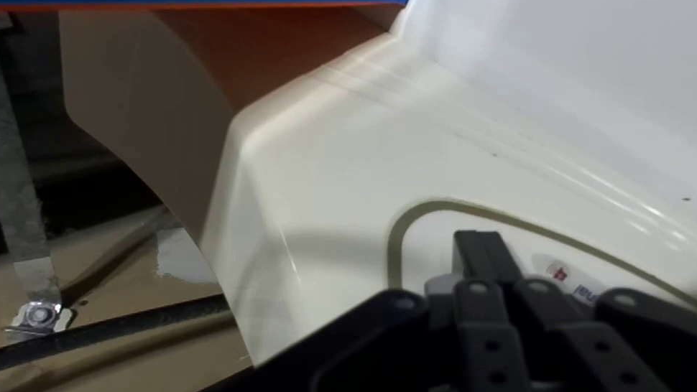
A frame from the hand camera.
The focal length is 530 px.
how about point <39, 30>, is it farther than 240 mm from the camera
yes
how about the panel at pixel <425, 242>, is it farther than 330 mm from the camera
no
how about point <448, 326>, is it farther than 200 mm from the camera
no
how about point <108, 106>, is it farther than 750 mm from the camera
no
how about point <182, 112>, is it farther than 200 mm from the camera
yes
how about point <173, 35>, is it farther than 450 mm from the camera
no
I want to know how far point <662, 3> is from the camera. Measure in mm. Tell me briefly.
175 mm from the camera.
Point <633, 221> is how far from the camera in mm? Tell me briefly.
Around 188 mm.
